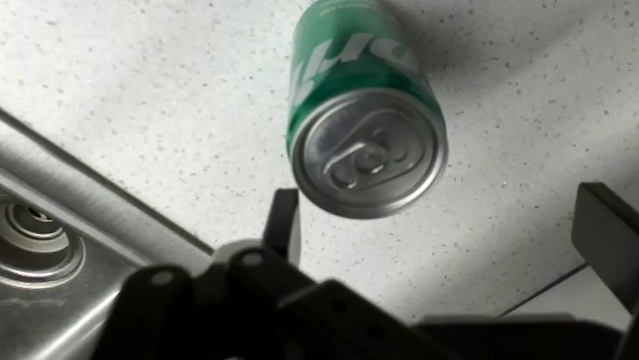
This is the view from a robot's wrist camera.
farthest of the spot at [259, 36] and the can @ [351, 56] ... the spot at [259, 36]
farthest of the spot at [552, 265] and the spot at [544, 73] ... the spot at [552, 265]
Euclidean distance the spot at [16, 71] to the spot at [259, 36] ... 12.3 centimeters
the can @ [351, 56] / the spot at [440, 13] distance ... 10.0 centimeters
